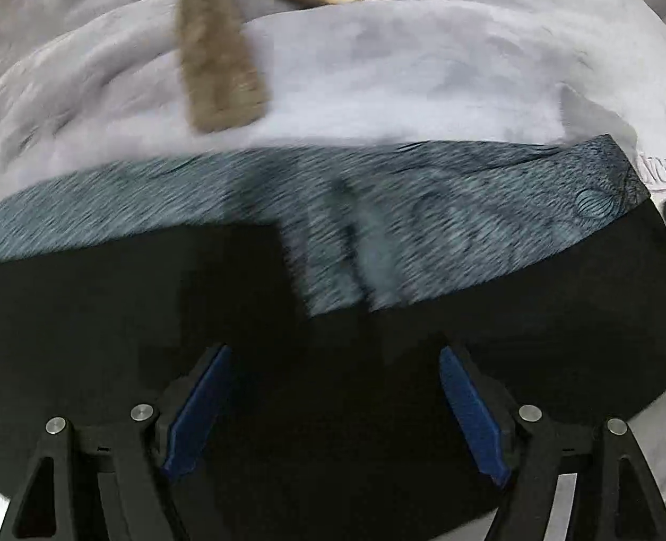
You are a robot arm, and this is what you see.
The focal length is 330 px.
Q1. The surface at (349, 72) is how far from the camera, in inches? Just the number.
A1. 6.5

Q2. The surface at (505, 357) is how far from the camera, in inches? Just the number.
A2. 5.1

Q3. The surface at (297, 291) is how far from the camera, in inches? Just the number.
A3. 5.5

Q4. The surface at (181, 429) is how far from the camera, in inches? Just the number.
A4. 2.7

